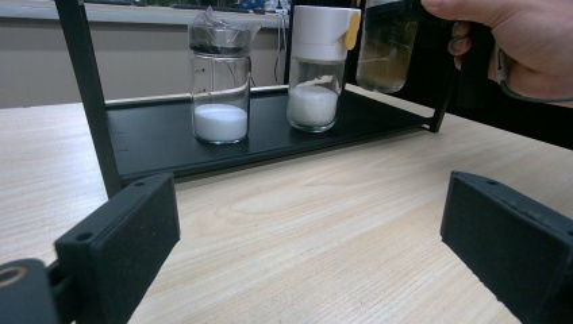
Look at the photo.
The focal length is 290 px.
Please determine how far apart the dark lid at (220, 38) and pixel (23, 81) are. Report lengths in inches.
57.0

I'd like the distance from the camera to the dark lid at (220, 38). Report lengths in inches.
9.7

i need the depth for pixel (202, 34)
Report lengths in inches.
9.7

